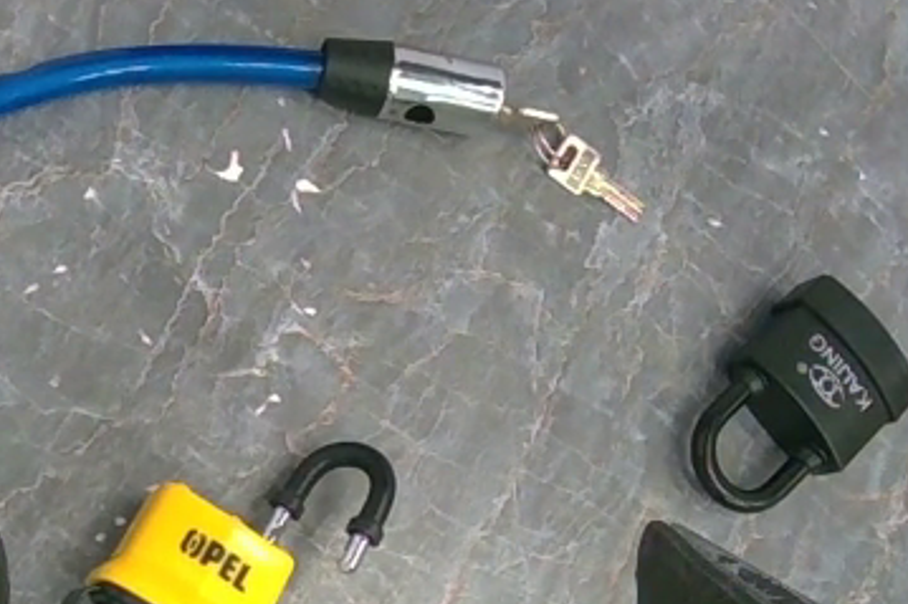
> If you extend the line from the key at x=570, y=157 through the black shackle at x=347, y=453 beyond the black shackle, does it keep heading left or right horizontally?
left
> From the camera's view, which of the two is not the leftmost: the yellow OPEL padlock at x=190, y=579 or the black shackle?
the black shackle
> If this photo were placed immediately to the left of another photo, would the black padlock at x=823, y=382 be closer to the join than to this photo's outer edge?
yes
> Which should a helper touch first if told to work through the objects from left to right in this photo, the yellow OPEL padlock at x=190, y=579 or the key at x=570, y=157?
the yellow OPEL padlock
